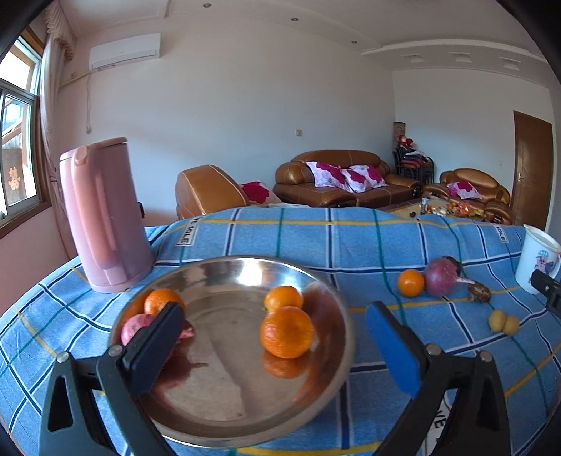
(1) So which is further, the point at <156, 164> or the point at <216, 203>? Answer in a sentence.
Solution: It's the point at <156, 164>.
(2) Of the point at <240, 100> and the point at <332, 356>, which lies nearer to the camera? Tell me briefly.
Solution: The point at <332, 356>, I think.
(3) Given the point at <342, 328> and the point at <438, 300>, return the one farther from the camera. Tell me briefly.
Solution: Farther: the point at <438, 300>
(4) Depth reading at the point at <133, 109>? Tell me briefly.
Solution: Close to 1.647 m.
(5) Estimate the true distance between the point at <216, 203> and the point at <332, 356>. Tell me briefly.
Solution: Straight line: 1.105 m.
